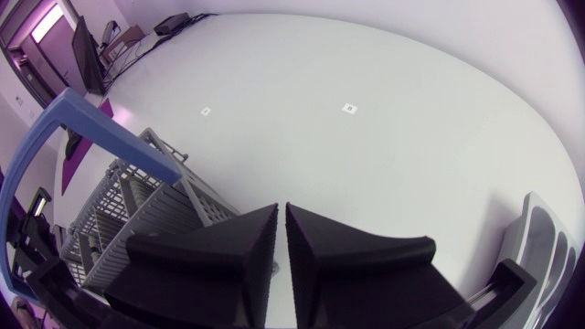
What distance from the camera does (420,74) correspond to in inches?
10.78

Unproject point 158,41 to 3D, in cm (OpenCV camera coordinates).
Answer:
(-56.3, -50.5, 70.7)

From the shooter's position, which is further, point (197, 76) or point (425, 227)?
point (197, 76)

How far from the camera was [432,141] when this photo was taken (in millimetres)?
213

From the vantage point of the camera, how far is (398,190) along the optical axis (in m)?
0.198

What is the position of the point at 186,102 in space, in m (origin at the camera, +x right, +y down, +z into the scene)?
(-0.192, -0.101, 0.371)

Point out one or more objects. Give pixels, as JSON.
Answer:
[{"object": "basket", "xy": [136, 215]}]

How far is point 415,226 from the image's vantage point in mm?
173

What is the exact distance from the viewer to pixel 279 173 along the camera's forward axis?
24.3 cm

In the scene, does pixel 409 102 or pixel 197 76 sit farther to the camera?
pixel 197 76

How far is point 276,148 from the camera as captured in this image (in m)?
0.262

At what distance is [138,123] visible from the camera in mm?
389

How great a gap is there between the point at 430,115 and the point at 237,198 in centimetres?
27.9

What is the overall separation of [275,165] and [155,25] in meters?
1.663

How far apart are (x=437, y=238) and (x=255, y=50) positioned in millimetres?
458

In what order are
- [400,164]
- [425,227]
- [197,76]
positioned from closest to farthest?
1. [425,227]
2. [400,164]
3. [197,76]

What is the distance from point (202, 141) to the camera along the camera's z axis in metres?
0.302

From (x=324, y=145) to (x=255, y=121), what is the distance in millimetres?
108
